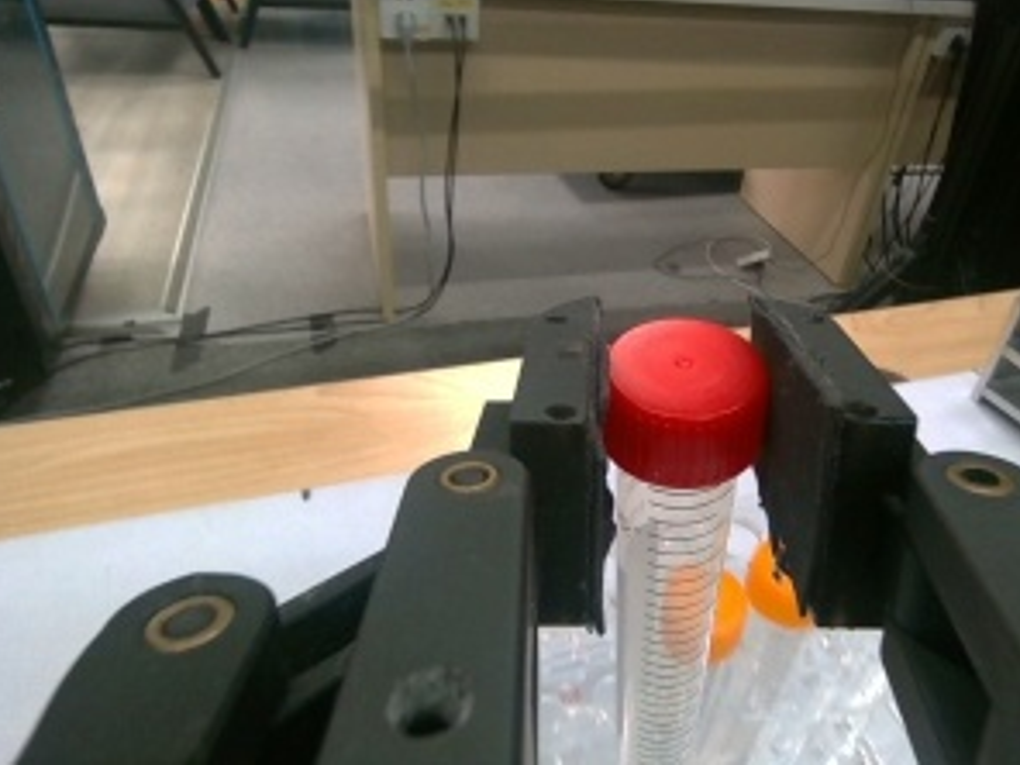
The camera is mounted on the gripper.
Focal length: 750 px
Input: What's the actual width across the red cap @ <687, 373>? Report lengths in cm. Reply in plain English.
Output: The physical width of the red cap @ <687, 373> comes out to 1.9 cm.
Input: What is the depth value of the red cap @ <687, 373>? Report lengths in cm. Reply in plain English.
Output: The red cap @ <687, 373> sits 9.8 cm from the camera.
